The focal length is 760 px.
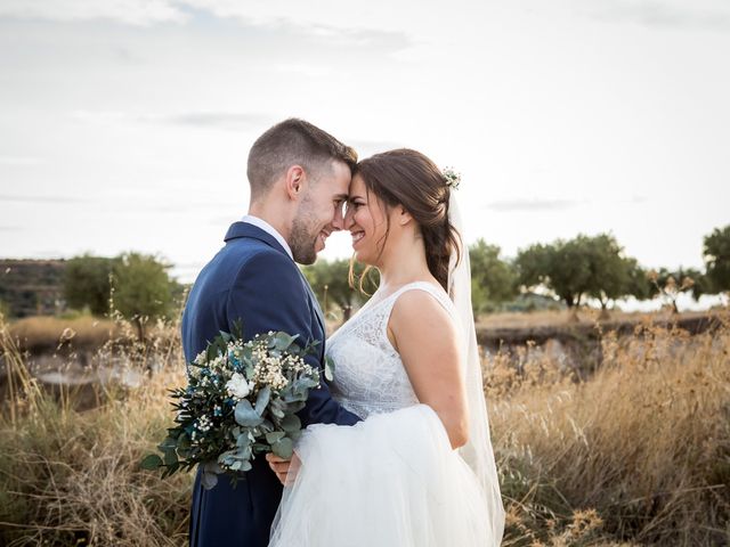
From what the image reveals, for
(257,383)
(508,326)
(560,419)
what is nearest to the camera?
(257,383)

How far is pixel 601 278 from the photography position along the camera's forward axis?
4347 centimetres

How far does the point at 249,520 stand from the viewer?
336 cm

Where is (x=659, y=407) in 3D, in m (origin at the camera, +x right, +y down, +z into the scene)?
(2.81, 1.28, 7.26)

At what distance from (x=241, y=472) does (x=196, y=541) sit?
2.01 ft

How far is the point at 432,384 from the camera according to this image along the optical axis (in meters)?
3.50

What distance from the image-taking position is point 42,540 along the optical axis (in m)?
5.90

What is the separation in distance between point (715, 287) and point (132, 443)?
44202mm

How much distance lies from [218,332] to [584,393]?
581 centimetres

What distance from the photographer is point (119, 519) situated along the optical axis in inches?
230

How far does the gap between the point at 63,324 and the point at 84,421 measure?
19.5m

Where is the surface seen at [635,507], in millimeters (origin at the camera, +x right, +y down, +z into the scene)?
(2410, 2085, 6777)

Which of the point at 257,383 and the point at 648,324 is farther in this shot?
the point at 648,324

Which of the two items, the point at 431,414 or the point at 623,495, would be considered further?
the point at 623,495

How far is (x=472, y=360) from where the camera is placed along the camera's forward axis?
4.48m

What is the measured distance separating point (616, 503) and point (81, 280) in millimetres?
34957

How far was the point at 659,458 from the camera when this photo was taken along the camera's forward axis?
7.00 m

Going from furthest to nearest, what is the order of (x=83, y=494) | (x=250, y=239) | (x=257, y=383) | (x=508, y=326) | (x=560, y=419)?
(x=508, y=326) → (x=560, y=419) → (x=83, y=494) → (x=250, y=239) → (x=257, y=383)

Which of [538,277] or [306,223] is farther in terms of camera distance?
[538,277]

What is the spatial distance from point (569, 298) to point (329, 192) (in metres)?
43.6

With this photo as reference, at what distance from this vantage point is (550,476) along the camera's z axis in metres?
6.79

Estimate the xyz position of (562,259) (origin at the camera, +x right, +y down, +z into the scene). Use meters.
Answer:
(11.54, -0.83, 44.44)

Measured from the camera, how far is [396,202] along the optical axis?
4.11 m
